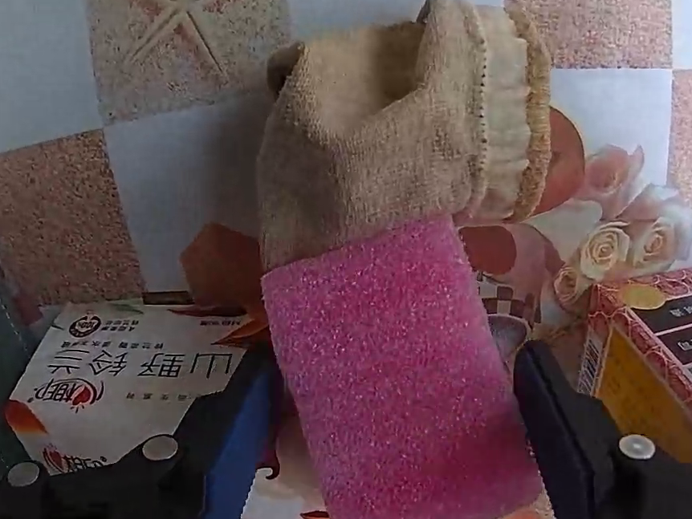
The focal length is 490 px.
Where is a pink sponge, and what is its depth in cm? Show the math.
Pixel: (393, 369)
Edge pixels: (300, 422), (499, 356)
Apparent span = sqrt((499 - 300)**2 + (422 - 356)**2) = 210 px
Physical span ~ 4.5 cm
Distance from the camera = focal length * physical span / apparent span = 490 * 4.5 / 210 = 10.5 cm
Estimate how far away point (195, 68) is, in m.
0.136
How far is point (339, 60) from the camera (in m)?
0.099
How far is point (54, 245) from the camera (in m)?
0.151
